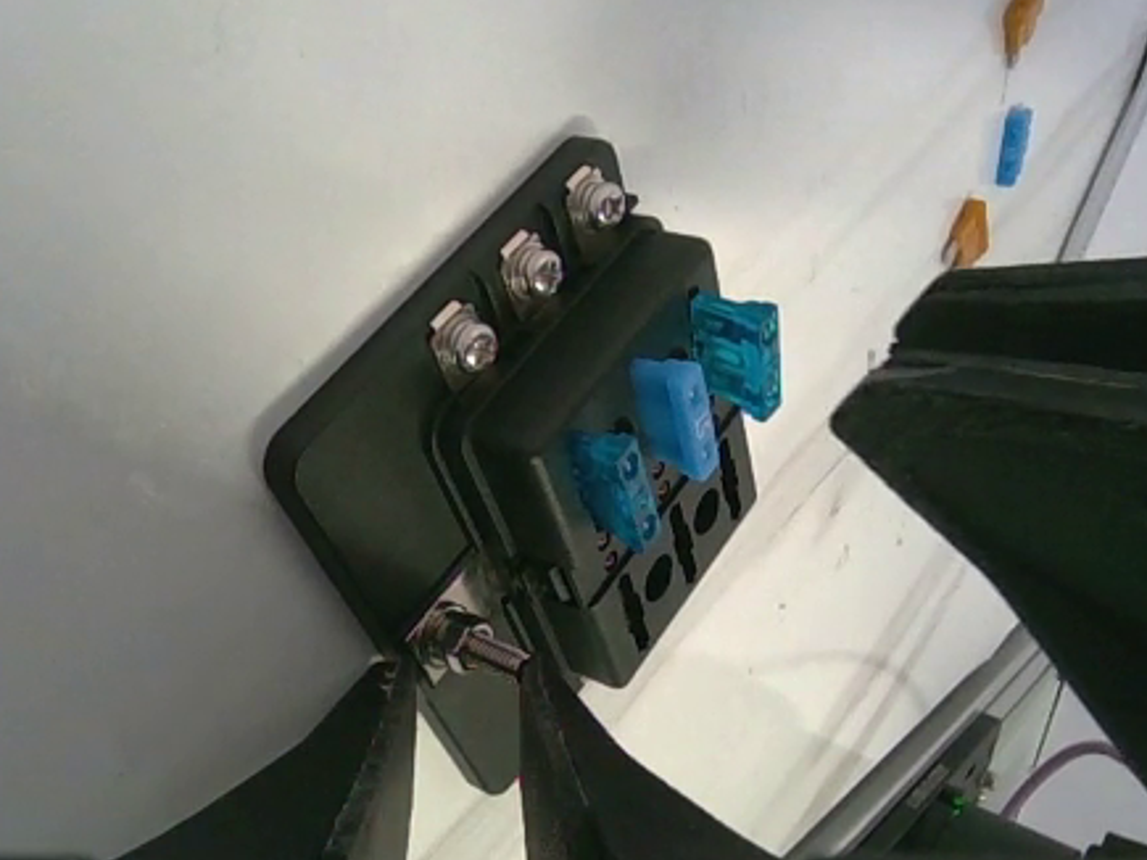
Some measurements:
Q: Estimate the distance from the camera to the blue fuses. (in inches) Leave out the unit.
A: 5.6
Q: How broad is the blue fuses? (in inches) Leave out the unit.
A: 0.4
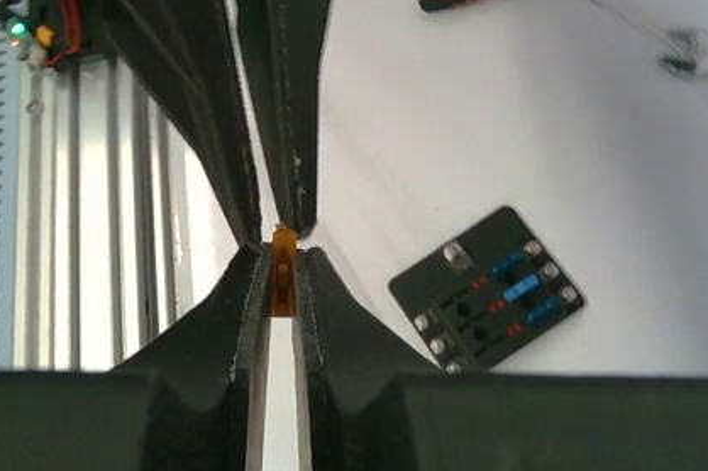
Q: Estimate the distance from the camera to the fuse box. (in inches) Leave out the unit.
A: 14.1
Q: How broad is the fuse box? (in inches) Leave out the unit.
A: 3.4
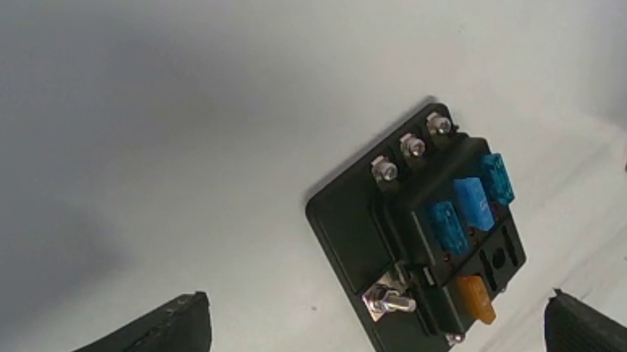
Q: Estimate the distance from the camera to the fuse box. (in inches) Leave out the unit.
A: 8.0
